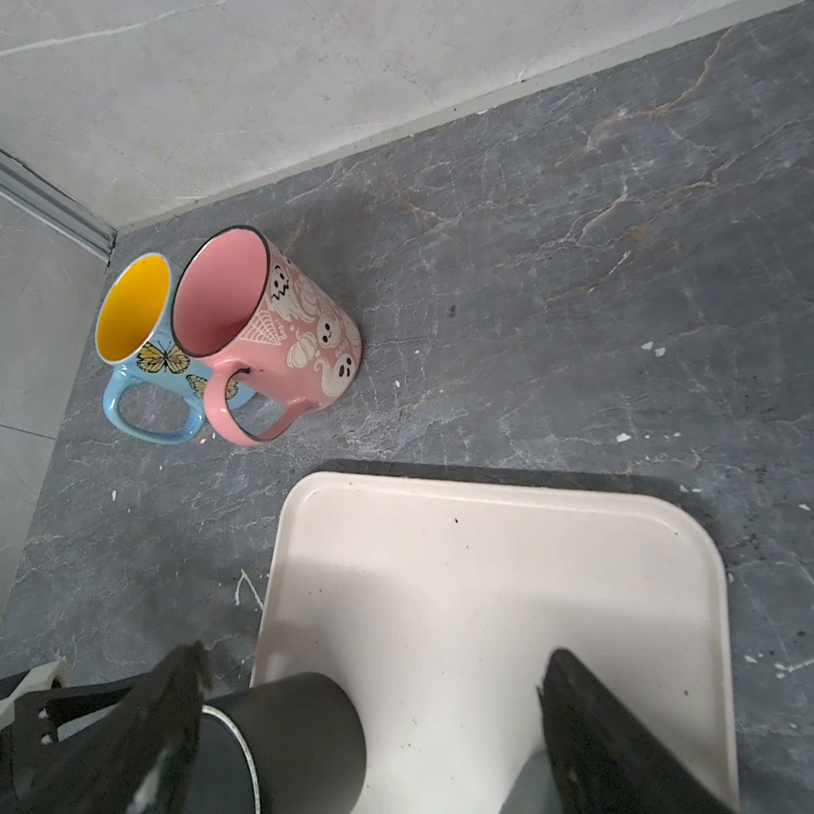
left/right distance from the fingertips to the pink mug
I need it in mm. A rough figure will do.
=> 62 mm left
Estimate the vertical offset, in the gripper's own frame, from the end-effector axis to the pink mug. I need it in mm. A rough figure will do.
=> 4 mm up
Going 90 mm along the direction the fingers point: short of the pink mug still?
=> yes
